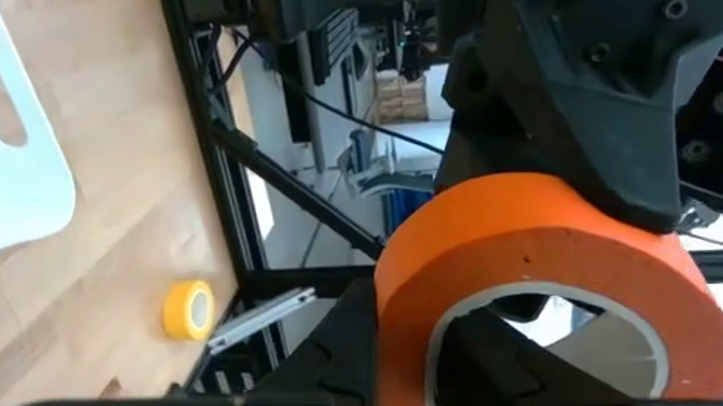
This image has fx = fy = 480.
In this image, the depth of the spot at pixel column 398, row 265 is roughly 0.091 meters.
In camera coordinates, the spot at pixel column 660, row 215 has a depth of 0.085 meters.
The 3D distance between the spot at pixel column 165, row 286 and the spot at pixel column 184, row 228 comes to 0.071 meters.
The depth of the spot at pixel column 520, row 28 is 0.117 meters.
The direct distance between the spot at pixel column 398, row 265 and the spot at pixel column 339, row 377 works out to 0.032 meters.
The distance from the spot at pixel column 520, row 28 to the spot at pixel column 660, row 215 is 0.057 meters.
